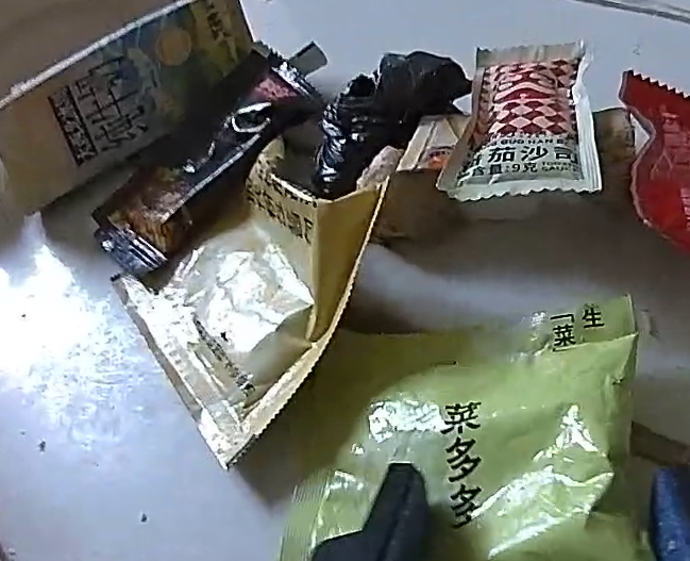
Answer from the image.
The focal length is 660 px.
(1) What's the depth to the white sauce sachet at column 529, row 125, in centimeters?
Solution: 16.1 cm
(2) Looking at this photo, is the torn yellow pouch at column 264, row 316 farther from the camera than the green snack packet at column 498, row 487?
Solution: Yes
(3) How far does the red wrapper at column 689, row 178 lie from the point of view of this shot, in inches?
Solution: 6.1 in
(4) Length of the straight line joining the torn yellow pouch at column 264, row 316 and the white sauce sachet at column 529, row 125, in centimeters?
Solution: 8.4 cm
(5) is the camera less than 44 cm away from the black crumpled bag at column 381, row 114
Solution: Yes
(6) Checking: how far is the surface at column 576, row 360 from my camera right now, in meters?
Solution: 0.125 m
